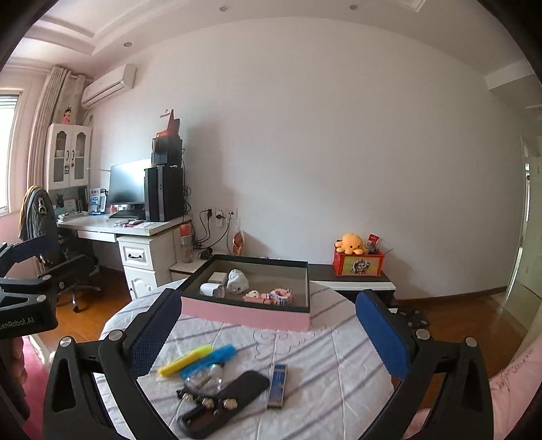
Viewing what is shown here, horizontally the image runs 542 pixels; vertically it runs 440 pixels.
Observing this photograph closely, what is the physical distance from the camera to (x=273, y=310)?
14.52 inches

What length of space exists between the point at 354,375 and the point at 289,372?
0.10 meters

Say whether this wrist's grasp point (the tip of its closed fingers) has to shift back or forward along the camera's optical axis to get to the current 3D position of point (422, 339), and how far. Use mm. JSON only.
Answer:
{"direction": "back", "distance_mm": 72}

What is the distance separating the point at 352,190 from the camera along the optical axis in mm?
1372

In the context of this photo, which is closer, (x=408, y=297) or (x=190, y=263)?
(x=190, y=263)

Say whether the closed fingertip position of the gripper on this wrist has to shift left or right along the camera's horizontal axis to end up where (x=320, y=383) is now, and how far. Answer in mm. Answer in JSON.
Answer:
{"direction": "right", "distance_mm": 78}

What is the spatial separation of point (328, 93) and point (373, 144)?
50.0cm

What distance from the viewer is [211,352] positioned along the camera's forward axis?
0.29 metres

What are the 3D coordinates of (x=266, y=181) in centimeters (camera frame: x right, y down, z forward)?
(-0.6, -35.6, 144.5)

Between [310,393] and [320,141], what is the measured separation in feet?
4.72

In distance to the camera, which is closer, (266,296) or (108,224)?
(266,296)

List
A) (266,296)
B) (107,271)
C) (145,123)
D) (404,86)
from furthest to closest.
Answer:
1. (107,271)
2. (145,123)
3. (404,86)
4. (266,296)

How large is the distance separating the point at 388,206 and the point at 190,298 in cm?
146.1

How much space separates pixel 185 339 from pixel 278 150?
1331 millimetres

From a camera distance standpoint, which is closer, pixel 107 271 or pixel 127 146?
pixel 127 146

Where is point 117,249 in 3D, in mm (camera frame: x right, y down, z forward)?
(-1594, 183, 1811)

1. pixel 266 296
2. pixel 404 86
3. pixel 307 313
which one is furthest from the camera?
pixel 404 86

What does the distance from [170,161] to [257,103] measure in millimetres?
753

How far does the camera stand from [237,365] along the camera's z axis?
0.922 feet

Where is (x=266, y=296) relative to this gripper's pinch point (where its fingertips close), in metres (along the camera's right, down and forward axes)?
(-0.002, 0.107, 0.324)

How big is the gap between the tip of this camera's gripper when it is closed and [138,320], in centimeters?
8.1

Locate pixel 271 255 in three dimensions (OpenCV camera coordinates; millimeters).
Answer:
(36, 171, 1555)

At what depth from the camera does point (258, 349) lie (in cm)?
32.3

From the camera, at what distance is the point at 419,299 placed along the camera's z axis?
145.2 cm

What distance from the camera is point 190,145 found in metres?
1.46

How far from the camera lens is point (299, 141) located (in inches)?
53.30

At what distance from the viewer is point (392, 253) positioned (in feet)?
4.66
